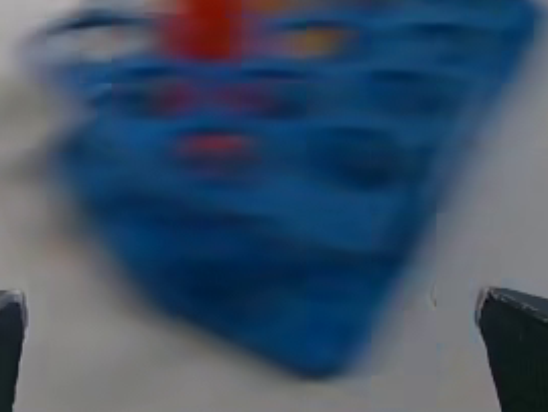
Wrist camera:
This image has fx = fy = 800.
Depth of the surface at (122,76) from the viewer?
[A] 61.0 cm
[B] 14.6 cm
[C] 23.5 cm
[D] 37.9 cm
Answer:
[C]
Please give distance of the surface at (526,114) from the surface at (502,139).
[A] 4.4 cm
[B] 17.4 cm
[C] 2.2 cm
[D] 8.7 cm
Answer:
[C]
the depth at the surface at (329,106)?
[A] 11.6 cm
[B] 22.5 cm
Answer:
[B]
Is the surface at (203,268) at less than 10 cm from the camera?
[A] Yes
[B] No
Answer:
[B]
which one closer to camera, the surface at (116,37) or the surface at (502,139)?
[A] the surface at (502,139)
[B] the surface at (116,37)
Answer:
[B]
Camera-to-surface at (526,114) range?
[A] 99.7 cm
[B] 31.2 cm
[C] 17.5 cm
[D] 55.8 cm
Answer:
[B]
